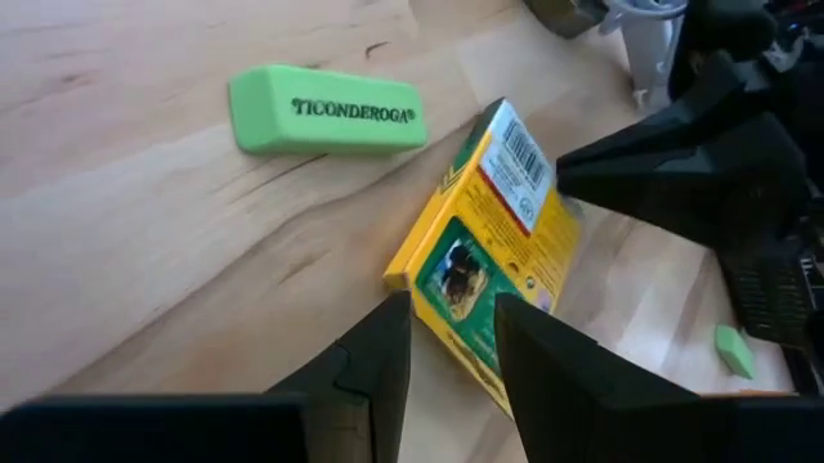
How much distance separates the camera from the box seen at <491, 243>? Use a full sentence.
Answer: The box appears at a camera distance of 15 centimeters.
The box, left of the hand or right of it? Use a full sentence.
Answer: Relative to the gripper, the box is on the right.
What lateral correction lines the TCP up with the green eraser seen at <304, 109>? Use a full sentence.
Answer: Taken left-right from the claw, the green eraser seen at <304, 109> is located 4 centimeters to the left.
If the hand keeps moving straight where it points, how far until the fingertips are level with the green eraser seen at <304, 109>? Use a full sentence.
Answer: Depth-wise, along the approach, the green eraser seen at <304, 109> lies in front of the fingers by 2 centimeters.
